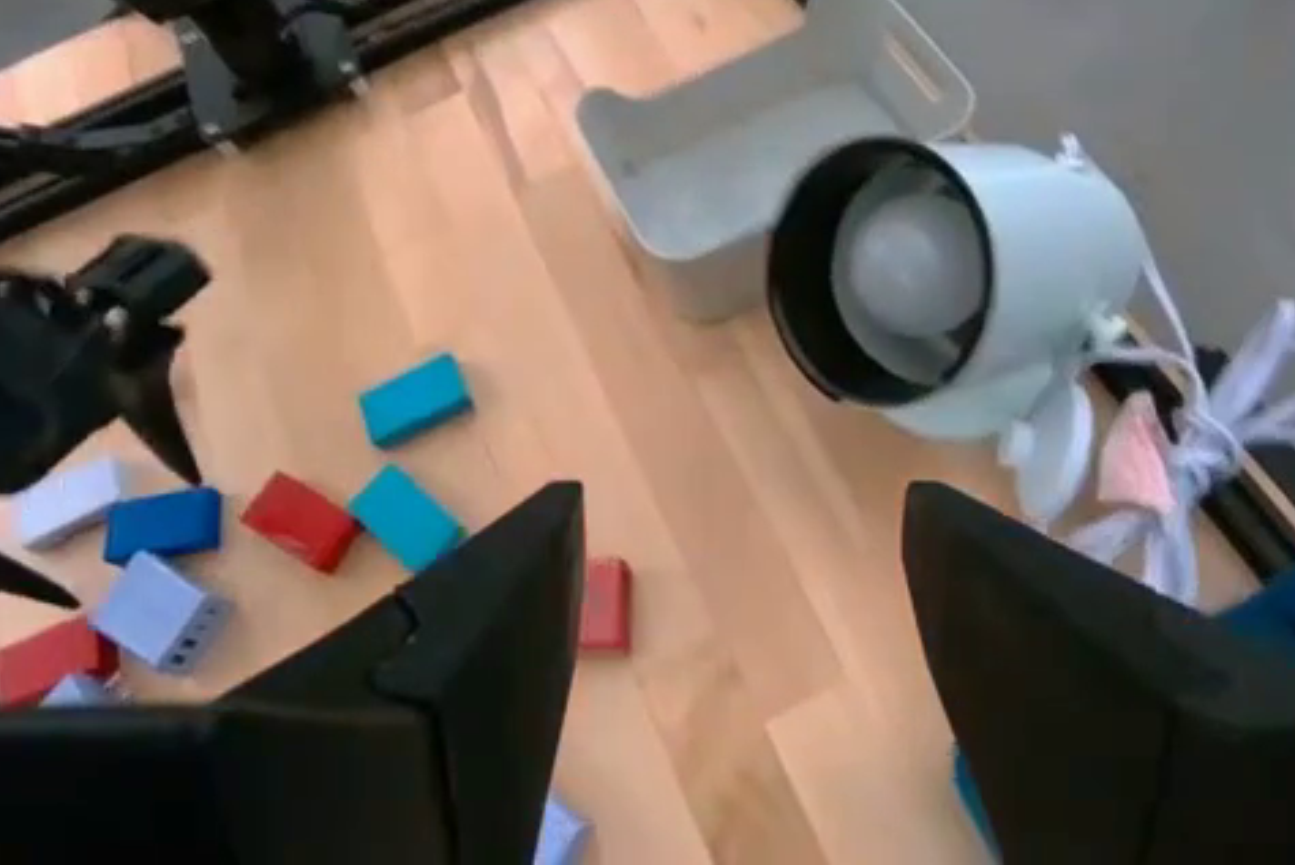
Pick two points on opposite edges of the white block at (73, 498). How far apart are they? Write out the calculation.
Physical span ≈ 7.0 cm
Endpoints: (14, 530), (122, 472)
Apparent span = √((122 - 14)² + (530 - 472)²) = 123 px
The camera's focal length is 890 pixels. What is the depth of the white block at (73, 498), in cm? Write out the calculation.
Depth = focal length · physical span / apparent span = 890 · 7.0 / 123 = 50.7 cm
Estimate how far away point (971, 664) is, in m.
0.087
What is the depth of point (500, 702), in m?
0.071
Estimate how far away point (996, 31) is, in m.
1.701
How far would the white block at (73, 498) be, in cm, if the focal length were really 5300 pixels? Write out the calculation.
Depth = focal length · physical span / apparent span = 5300 · 7.0 / 123 = 301.6 cm
